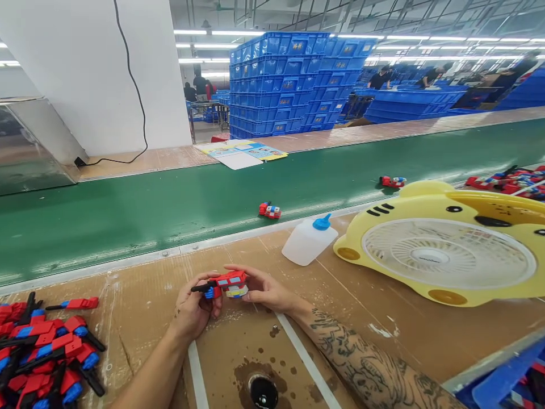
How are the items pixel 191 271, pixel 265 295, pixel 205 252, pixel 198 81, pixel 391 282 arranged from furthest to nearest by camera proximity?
pixel 198 81 → pixel 391 282 → pixel 205 252 → pixel 191 271 → pixel 265 295

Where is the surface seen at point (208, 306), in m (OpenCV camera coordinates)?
(-0.121, 0.261, 0.323)

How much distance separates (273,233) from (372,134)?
1.524 m

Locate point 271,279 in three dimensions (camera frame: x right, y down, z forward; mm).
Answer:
(-5, 183, 347)

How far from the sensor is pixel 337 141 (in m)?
1.453

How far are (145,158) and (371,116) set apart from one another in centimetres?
262.5

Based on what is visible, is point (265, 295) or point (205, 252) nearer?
point (265, 295)

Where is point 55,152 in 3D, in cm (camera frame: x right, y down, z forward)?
(-86.4, -28.3, 49.3)

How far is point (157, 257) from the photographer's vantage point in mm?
397

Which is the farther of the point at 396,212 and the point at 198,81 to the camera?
the point at 198,81

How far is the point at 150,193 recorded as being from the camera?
27.81 inches

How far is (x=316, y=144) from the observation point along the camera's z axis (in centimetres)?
136.2

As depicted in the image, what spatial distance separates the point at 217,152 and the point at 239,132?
2.324 feet

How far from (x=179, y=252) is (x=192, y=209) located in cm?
40.9

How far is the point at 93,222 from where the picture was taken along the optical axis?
0.564 metres

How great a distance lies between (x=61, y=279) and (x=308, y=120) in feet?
6.144

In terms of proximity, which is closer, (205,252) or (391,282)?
(205,252)

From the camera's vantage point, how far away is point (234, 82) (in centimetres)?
138.7

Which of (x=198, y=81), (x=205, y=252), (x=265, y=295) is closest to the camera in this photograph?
(x=265, y=295)

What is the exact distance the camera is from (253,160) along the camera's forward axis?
0.988 metres

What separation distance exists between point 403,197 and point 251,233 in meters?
0.338

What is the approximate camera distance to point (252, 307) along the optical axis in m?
0.362

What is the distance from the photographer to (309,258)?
45.4 cm
